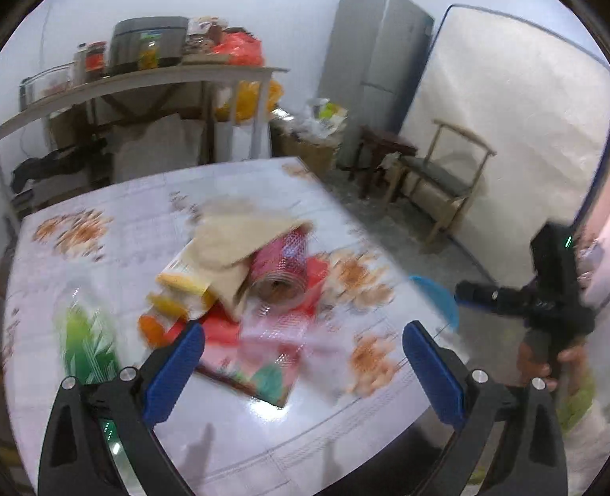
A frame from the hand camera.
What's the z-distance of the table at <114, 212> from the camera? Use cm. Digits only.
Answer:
35.3
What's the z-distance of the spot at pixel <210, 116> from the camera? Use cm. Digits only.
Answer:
151.6
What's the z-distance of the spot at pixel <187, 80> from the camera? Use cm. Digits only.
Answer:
54.9
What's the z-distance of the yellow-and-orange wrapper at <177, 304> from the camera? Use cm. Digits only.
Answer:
22.2
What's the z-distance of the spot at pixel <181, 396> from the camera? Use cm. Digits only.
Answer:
17.7
